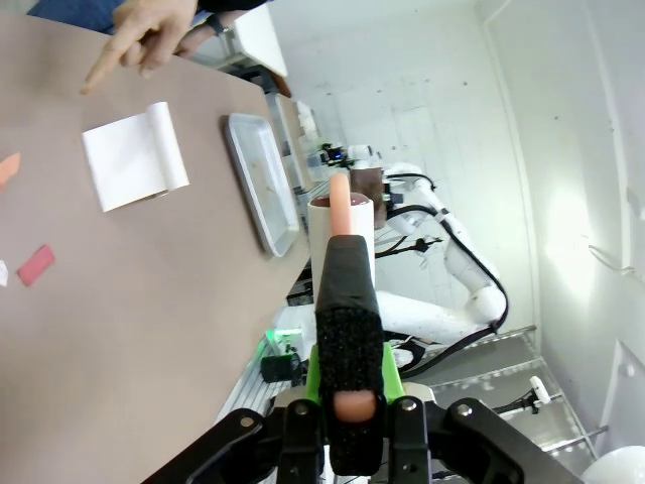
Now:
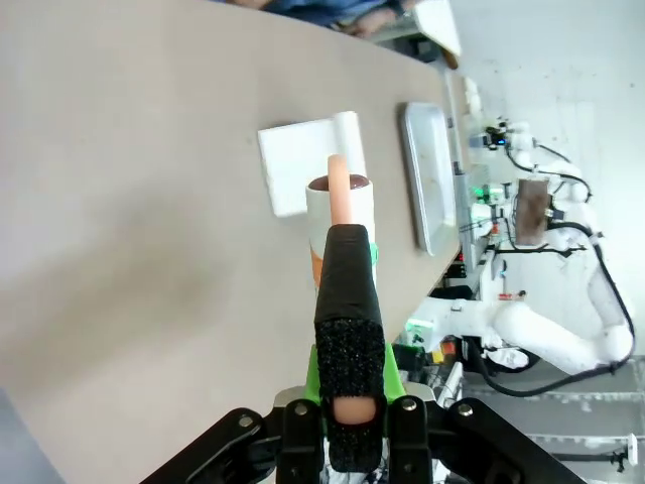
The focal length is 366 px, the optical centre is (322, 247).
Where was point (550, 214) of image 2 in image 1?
[387, 197]
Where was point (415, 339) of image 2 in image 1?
[288, 349]
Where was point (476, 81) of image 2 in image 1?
[308, 104]
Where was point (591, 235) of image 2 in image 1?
[436, 214]
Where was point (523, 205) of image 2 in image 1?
[359, 193]
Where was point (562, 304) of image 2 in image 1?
[434, 299]
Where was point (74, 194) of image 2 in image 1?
out of view
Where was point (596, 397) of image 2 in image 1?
[495, 375]
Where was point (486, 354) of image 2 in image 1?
hidden
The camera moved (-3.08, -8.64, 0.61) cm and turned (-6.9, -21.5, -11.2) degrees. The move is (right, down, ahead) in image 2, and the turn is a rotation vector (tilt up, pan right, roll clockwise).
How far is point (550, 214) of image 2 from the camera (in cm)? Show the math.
Match in image 1: (387, 197)
Lens distortion: too large to triangulate
Depth: about 82.4 cm
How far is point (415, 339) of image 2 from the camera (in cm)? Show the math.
Match in image 1: (288, 349)
Lens distortion: small
Without the rotation = (288, 349) rotated by (6.9, 21.5, 11.2) degrees = (411, 310)
Parallax in y = 310 - 339 = -29 px
Pixels from centre = 310 - 247 = 63 px
Depth = (focal length * move down - pixels from centre * move ahead) / parallax = (366 * (-8.64) - 63 * 0.61) / (-29) = (-3162.24 - 38.43) / (-29) = -3200.67 / (-29) = 110.4 cm
